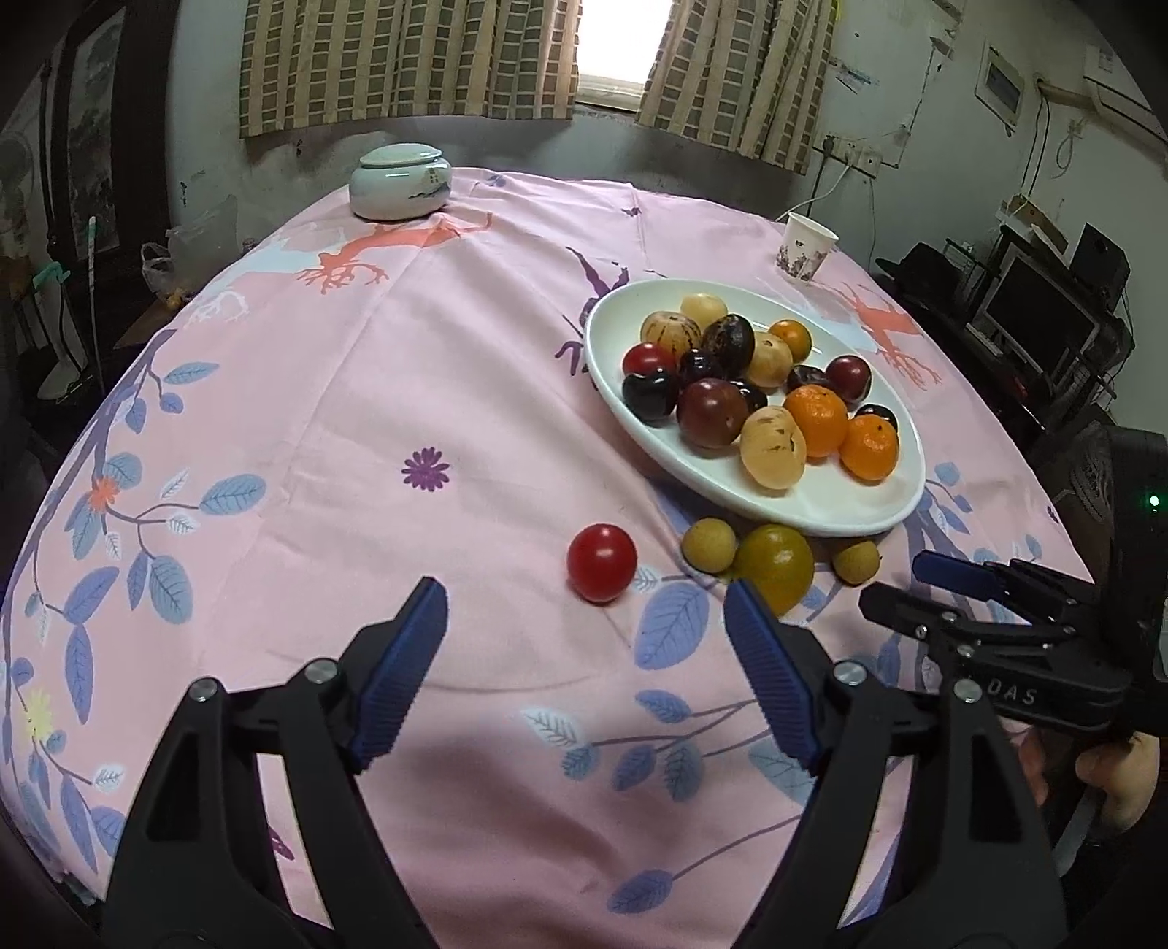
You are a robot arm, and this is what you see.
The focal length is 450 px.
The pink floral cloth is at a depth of 0.243 m.
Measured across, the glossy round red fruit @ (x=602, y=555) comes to 0.032 m.
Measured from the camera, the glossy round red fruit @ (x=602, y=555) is 0.178 m away.
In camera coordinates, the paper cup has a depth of 0.457 m.
